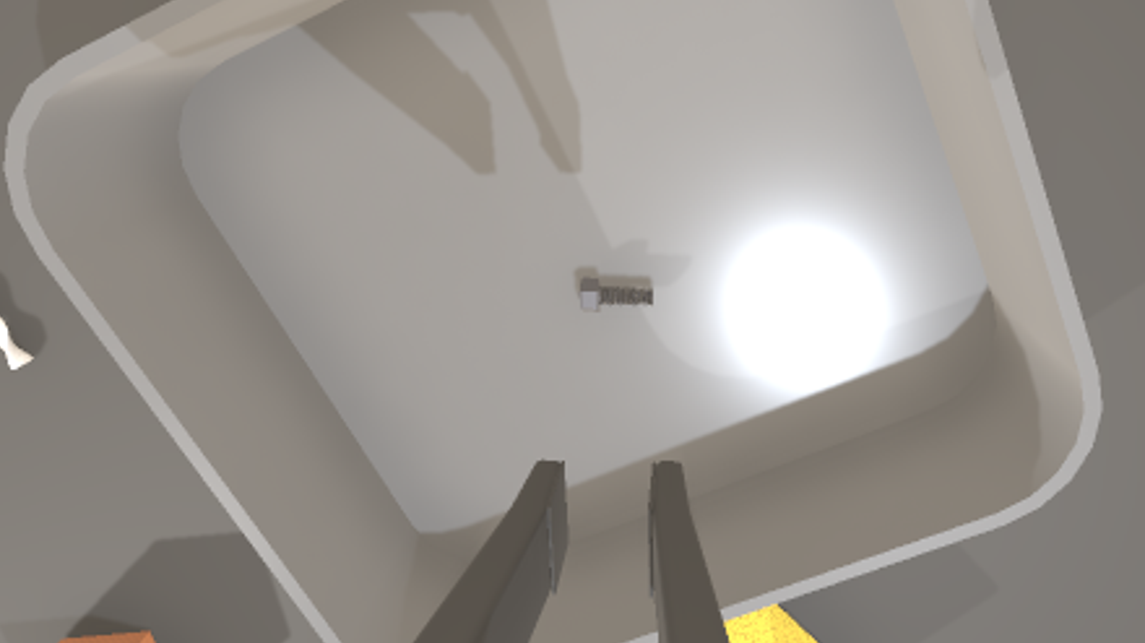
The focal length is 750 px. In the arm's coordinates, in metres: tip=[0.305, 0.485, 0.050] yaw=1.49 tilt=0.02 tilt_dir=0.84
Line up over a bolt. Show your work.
Bolt: pixel (610, 295)
Spot straight below the gripper: (640, 299)
Gap right in the image: about -0.011 m
Gap up in the image: about 0.005 m
Image right, in the arm's axes = (cos(yaw), sin(yaw)) = (cos(1.49), sin(1.49)) = (0.081, 0.997)
Image up, in the arm's axes = (-sin(yaw), cos(yaw)) = (-0.997, 0.081)
Move = gap right * image right + gap up * image up = -0.011 * (0.081, 0.997) + 0.005 * (-0.997, 0.081) = (-0.006, -0.011) m
Target = tip + move = (0.305, 0.485) + (-0.006, -0.011) = (0.299, 0.474) m
Length of the move = sqrt((-0.006)^2 + (-0.011)^2) = 0.013 m
Lined up already (within 0.02 m)? 0.013 < 0.02, so yes
